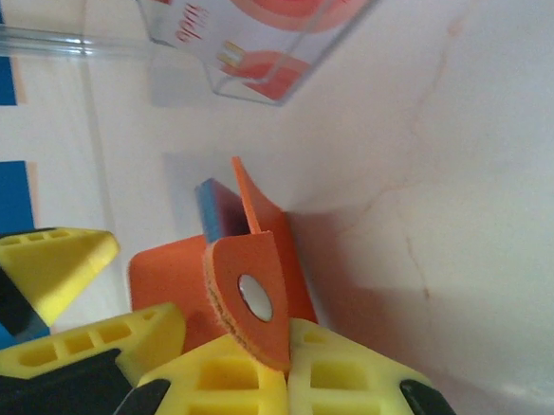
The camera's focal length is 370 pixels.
(1) Please identify which of the card holder at (169, 267) and the point at (230, 127) is nearest the camera.
Solution: the card holder at (169, 267)
(2) For this image, determine the depth of the point at (165, 276).
Solution: 165 mm
(3) The point at (455, 333) is how far from the camera?
Solution: 106 mm
(4) How far is the card holder at (169, 267) away from the point at (429, 189)?
Solution: 113 mm
(5) Distance of the point at (429, 189) from the lens?
Solution: 108 mm
